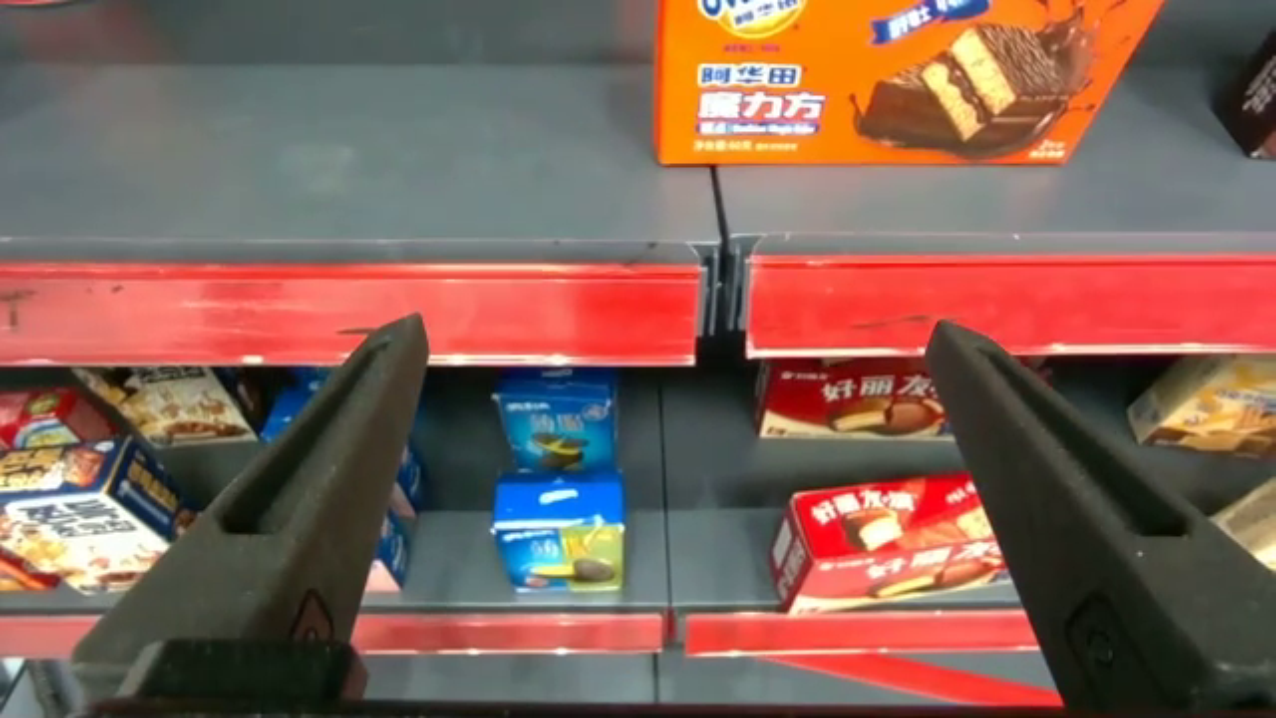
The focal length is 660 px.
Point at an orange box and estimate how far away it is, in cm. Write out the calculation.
Position in the image: (800, 80)
Opposite edges: (656, 81), (1115, 81)
Apparent size = 1115 − 656 = 459 px
Actual size ≈ 17.4 cm
Depth = focal length × actual size ÷ apparent size = 660 × 17.4 ÷ 459 = 25.0 cm
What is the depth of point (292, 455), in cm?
8.7
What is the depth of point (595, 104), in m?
0.31
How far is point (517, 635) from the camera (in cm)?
55.6
